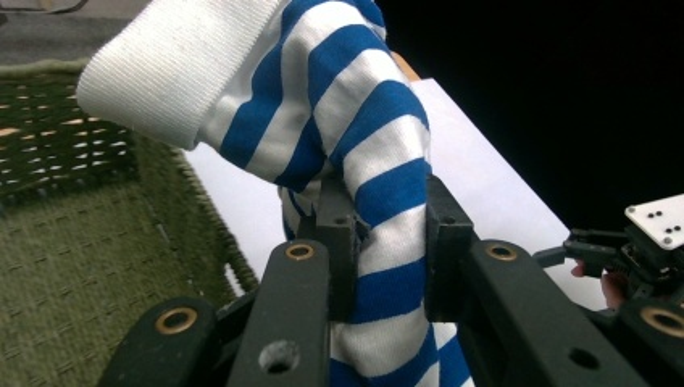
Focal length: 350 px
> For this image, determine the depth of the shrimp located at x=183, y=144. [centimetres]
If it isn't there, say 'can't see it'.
can't see it
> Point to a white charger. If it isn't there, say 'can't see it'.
can't see it
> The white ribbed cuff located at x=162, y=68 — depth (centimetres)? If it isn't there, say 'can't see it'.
Roughly 9 cm.
